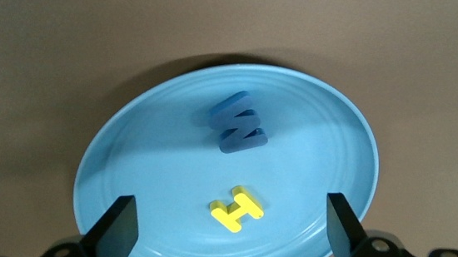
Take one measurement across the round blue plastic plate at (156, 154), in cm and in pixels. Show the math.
Real size ~ 18.9 cm
Opposite edges: (78, 171), (377, 171)
Size in the image = 377 - 78 = 299 px
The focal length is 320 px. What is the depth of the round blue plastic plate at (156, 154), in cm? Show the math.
Distance = focal length * real size / size in the image = 320 * 18.9 / 299 = 20.2 cm
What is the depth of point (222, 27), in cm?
18.5
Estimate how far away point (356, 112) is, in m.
0.197
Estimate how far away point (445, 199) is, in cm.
28.7
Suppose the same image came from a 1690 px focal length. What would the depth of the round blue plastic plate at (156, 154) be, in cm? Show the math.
Distance = focal length * real size / size in the image = 1690 * 18.9 / 299 = 106.8 cm
